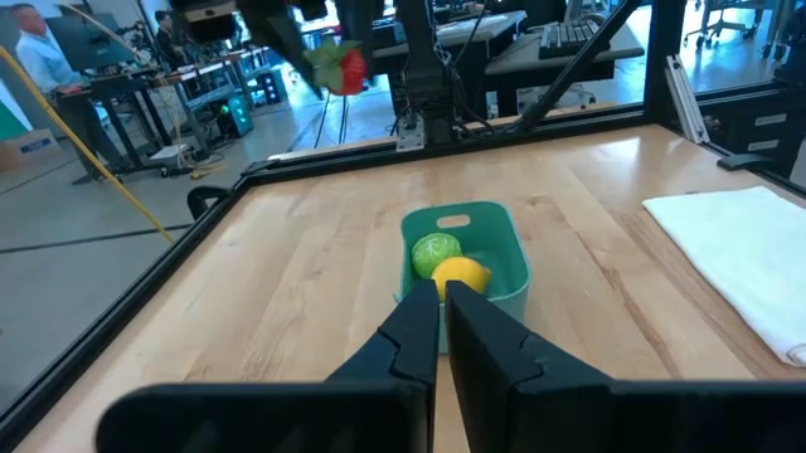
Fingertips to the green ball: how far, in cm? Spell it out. Twenty-seven centimetres.
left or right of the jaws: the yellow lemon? Right.
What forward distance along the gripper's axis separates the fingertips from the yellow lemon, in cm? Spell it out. Twenty-two centimetres.
